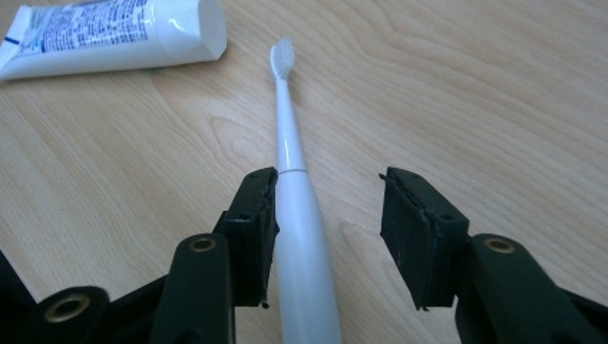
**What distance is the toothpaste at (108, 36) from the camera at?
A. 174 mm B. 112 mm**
A. 174 mm

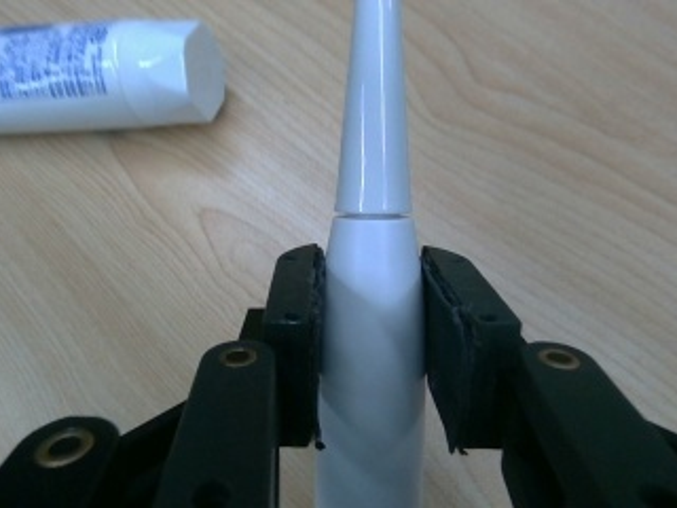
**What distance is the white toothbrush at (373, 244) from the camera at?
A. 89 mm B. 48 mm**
A. 89 mm

